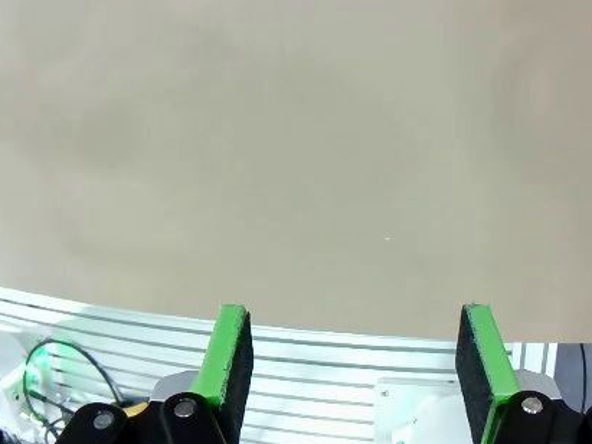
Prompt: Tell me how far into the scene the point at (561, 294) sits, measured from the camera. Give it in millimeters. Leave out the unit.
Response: 468

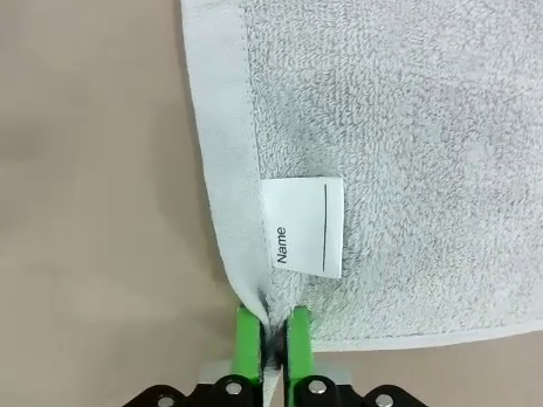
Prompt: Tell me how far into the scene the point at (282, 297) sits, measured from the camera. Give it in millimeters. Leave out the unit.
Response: 150

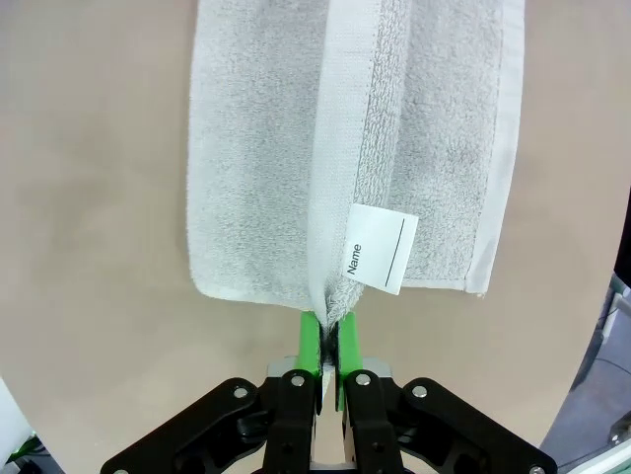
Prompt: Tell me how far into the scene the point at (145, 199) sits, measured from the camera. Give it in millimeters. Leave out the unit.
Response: 198

